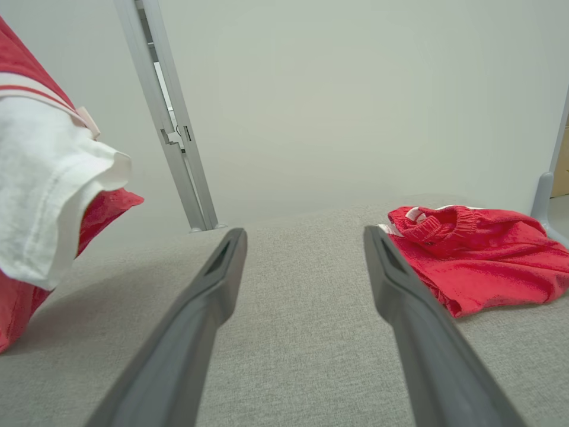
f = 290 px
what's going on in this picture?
a gripper's two dark fingers reach over a grey surface, with a crumpled red cloth on the right, red and white fabric on the left and a pale panel behind.

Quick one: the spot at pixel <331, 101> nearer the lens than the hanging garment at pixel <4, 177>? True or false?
False.

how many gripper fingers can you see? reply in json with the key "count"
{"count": 2}

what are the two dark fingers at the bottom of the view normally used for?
they're used for gripping and picking things up.

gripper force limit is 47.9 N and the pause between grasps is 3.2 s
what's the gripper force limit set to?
the gripper force limit is 47.9 N.

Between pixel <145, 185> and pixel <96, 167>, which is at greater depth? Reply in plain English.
Pixel <145, 185>, it's more distant.

